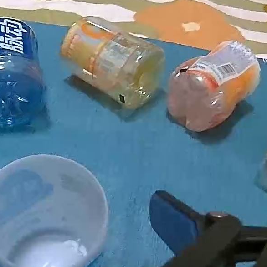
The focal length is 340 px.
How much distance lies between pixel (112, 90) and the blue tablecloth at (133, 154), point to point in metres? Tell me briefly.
Around 0.056 meters.
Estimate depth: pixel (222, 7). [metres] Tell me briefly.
Close to 0.928 meters.
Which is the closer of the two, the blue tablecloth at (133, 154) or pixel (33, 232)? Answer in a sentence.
That's pixel (33, 232).
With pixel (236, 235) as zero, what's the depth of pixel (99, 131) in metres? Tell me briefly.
Roughly 0.196 meters.
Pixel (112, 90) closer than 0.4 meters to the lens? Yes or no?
Yes
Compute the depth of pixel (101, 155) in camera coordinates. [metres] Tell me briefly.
Estimated at 0.264 meters.
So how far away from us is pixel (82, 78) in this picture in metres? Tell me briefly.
About 0.303 meters from the camera.
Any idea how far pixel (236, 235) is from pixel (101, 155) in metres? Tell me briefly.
roughly 0.187 meters
